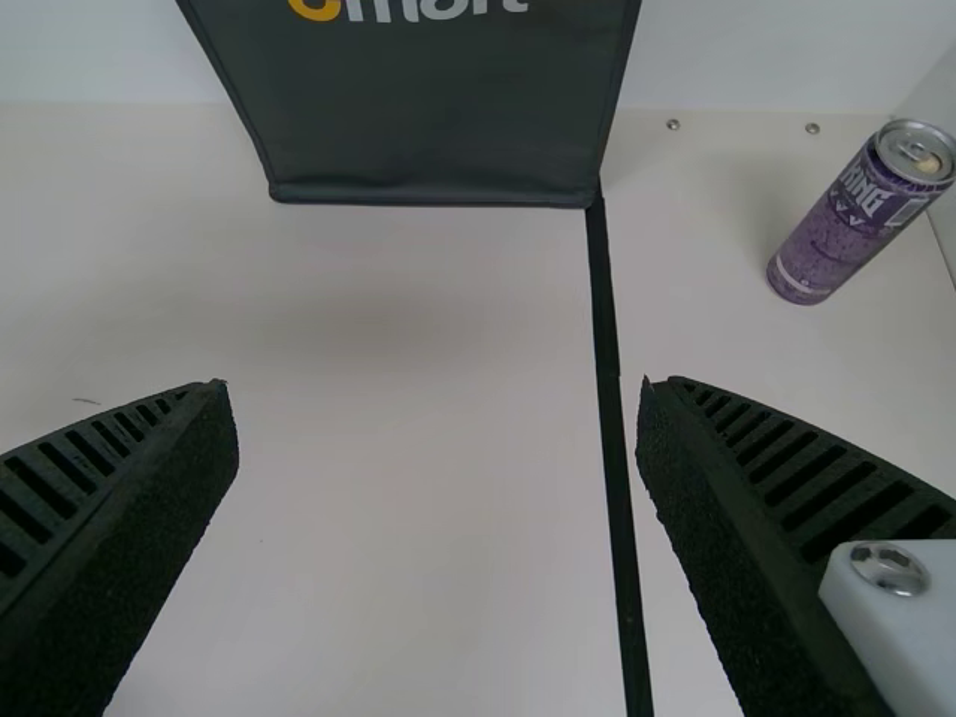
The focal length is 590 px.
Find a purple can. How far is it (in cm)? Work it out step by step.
Pixel: (855, 226)
Edges: (832, 182), (891, 241)
Apparent size = sqrt((891 - 832)**2 + (241 - 182)**2) = 83 px
Real size ~ 5.9 cm
Depth = focal length * real size / apparent size = 590 * 5.9 / 83 = 41.9 cm
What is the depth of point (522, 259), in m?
0.517
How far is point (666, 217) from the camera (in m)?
0.538
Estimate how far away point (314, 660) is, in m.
0.383
